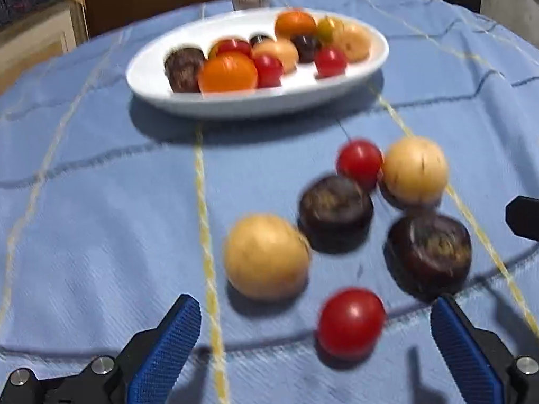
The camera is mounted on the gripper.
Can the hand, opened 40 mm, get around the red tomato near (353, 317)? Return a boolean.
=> true
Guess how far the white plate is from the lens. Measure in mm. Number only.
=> 207
